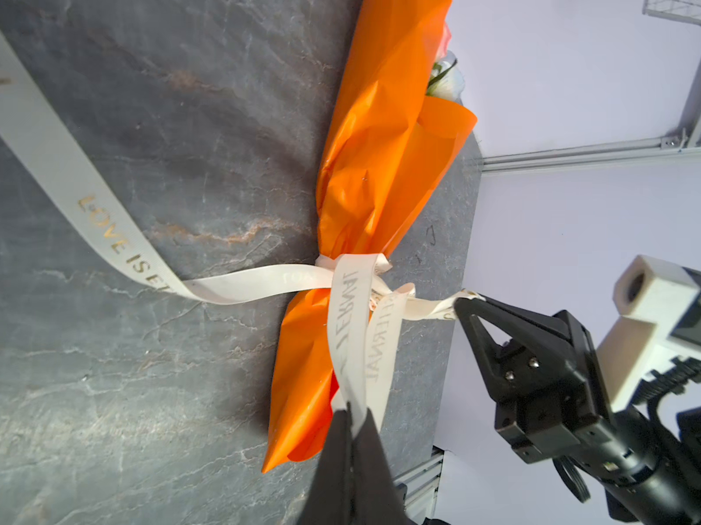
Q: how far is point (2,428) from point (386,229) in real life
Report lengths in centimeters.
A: approx 27.4 cm
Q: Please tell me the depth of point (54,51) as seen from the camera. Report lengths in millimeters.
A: 154 mm, roughly.
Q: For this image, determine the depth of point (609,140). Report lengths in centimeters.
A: I'd say 68.7 cm.
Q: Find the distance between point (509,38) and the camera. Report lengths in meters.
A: Maybe 0.520 m.
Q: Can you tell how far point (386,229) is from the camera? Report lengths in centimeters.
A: Somewhere near 28.0 cm.
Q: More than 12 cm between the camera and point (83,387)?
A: yes
